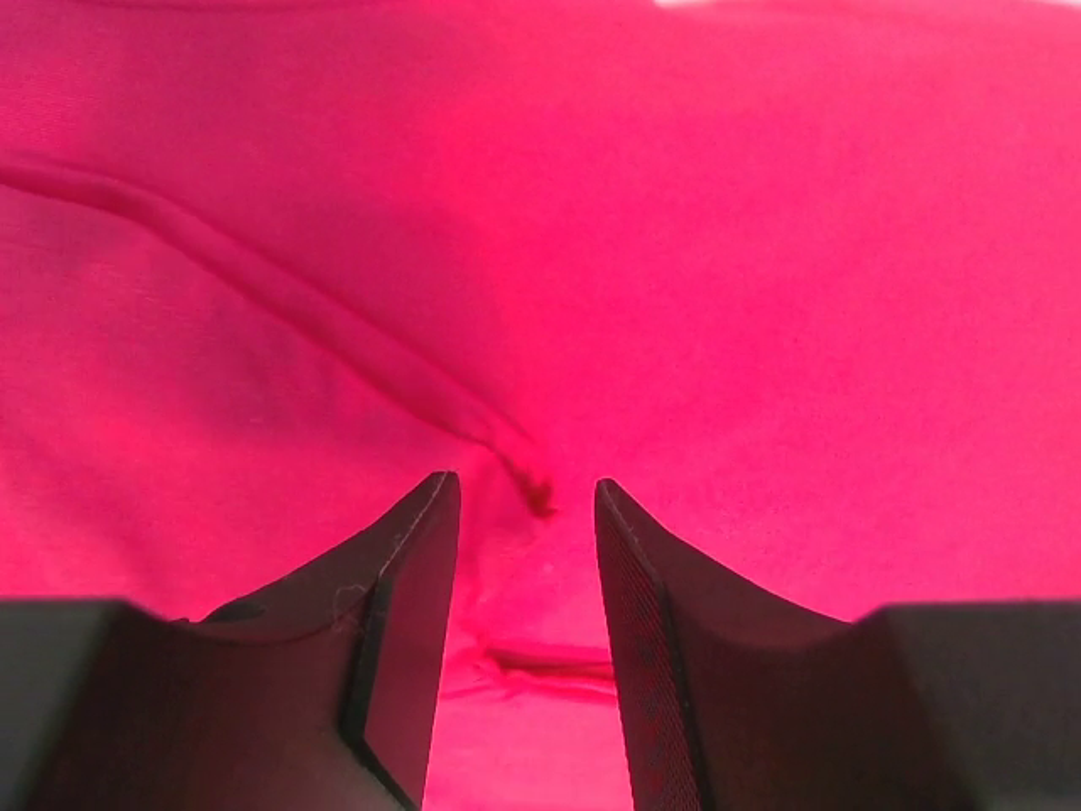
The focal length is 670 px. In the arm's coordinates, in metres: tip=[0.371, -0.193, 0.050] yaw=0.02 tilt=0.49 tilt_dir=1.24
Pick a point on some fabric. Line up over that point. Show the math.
Fabric: pixel (737, 261)
Going straight down, the gripper lands at: (503, 437)
Gap right in the picture ≈ 0.058 m
Gap up in the picture ≈ 0.045 m
Picture right, in the arm's axes = (cos(yaw), sin(yaw)) = (cos(0.02), sin(0.02)) = (1.000, 0.020)
Picture up, in the arm's axes = (-sin(yaw), cos(yaw)) = (-0.020, 1.000)
Move = gap right × picture right + gap up × picture up = 0.058 × (1.000, 0.020) + 0.045 × (-0.020, 1.000) = (0.057, 0.046) m
Target = tip + move = (0.371, -0.193) + (0.057, 0.046) = (0.428, -0.147) m
Distance to move = √(0.057² + 0.046²) = 0.073 m
Lined up already (within 0.02 m)? 0.073 ≥ 0.02, so no
